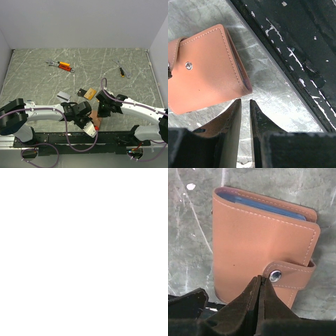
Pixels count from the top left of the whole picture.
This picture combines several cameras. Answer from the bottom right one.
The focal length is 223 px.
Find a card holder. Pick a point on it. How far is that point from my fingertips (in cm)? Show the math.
Where the fingertips would meet: pixel (260, 280), depth: about 14.9 cm
Card holder: pixel (253, 243), depth: about 15.8 cm
Ahead = object depth - fingertip depth = 15.8 - 14.9 = 0.9 cm
Right of the fingertips: about -0.6 cm
Down from the fingertips: about -2.5 cm
Total distance = sqrt(ahead^2 + right^2 + down^2) = sqrt(0.9^2 + (-0.6)^2 + (-2.5)^2) = 2.7 cm
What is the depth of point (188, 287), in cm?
25.1
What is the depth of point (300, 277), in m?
0.162
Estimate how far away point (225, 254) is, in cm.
17.3
